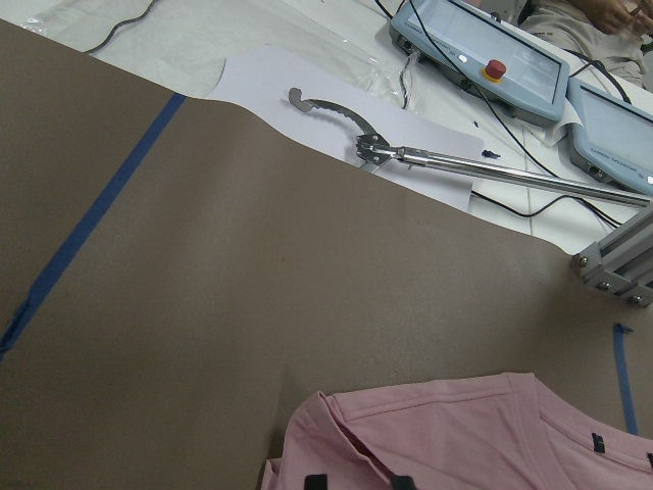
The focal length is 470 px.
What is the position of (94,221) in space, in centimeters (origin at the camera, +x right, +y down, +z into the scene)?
(-14.6, -1.7, 29.7)

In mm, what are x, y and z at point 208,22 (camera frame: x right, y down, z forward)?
(-157, -299, 630)

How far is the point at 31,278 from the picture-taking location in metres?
0.27

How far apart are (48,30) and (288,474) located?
1.777 ft

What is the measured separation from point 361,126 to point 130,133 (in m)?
0.31

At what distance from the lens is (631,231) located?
375 mm

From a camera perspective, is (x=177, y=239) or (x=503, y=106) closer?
(x=177, y=239)

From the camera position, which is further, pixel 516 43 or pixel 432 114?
pixel 516 43

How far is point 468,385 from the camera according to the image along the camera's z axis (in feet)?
1.04

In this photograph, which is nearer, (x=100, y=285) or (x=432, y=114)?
(x=100, y=285)

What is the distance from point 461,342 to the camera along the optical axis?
0.34 metres

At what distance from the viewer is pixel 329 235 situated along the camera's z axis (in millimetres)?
351

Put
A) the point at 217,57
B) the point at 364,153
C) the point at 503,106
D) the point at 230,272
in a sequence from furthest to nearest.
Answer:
the point at 503,106, the point at 217,57, the point at 364,153, the point at 230,272

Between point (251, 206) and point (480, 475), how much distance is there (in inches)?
9.02

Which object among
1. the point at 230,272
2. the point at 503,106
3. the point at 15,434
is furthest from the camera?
the point at 503,106

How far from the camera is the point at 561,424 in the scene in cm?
32.3

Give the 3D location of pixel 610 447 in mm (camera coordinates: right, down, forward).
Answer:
(195, 138, 325)

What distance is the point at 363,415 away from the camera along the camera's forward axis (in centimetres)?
28.2

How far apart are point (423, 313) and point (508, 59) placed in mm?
612

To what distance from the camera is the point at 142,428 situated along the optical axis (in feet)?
0.79

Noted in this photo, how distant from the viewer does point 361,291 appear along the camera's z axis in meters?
0.33

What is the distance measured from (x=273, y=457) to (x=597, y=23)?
1751 mm

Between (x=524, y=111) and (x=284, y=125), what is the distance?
395mm
